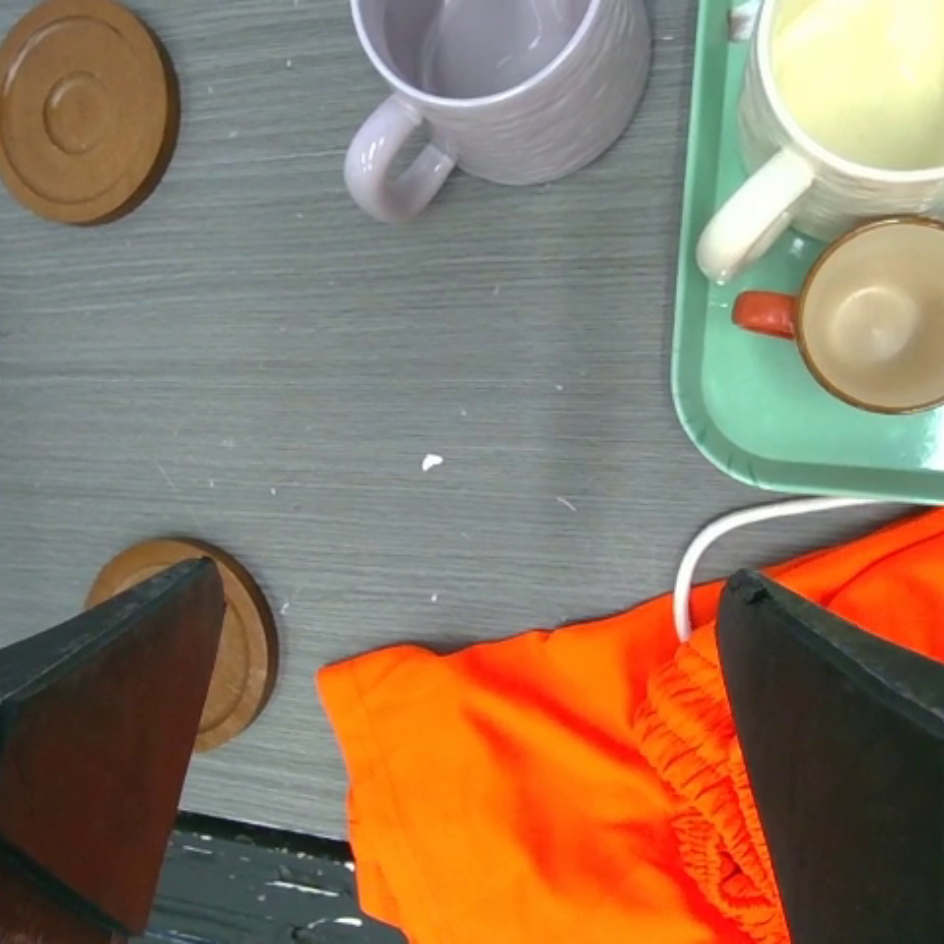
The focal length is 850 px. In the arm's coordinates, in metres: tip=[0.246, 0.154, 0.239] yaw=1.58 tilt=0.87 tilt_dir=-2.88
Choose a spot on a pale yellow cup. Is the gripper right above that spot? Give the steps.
Pale yellow cup: pixel (915, 79)
Where the gripper would land: (626, 502)
Offset right in the picture ≈ 0.110 m
Offset up in the picture ≈ 0.162 m
Picture right, in the arm's axes = (cos(yaw), sin(yaw)) = (cos(1.58), sin(1.58)) = (-0.009, 1.000)
Picture up, in the arm's axes = (-sin(yaw), cos(yaw)) = (-1.000, -0.009)
Move = offset right × picture right + offset up × picture up = 0.110 × (-0.009, 1.000) + 0.162 × (-1.000, -0.009) = (-0.163, 0.109) m
Goal = tip + move = (0.246, 0.154) + (-0.163, 0.109) = (0.083, 0.263) m
Length of the move = √((-0.163)² + 0.109²) = 0.196 m
Lined up (within 0.02 m)? 0.196 ≥ 0.02, so no
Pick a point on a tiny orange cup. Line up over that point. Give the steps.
Tiny orange cup: pixel (889, 311)
Where the gripper would land: (626, 502)
Offset right in the picture ≈ 0.102 m
Offset up in the picture ≈ 0.076 m
Picture right, in the arm's axes = (cos(yaw), sin(yaw)) = (cos(1.58), sin(1.58)) = (-0.009, 1.000)
Picture up, in the arm's axes = (-sin(yaw), cos(yaw)) = (-1.000, -0.009)
Move = offset right × picture right + offset up × picture up = 0.102 × (-0.009, 1.000) + 0.076 × (-1.000, -0.009) = (-0.077, 0.101) m
Goal = tip + move = (0.246, 0.154) + (-0.077, 0.101) = (0.169, 0.255) m
Length of the move = √((-0.077)² + 0.101²) = 0.127 m
Lined up before moving (within 0.02 m)? 0.127 ≥ 0.02, so no
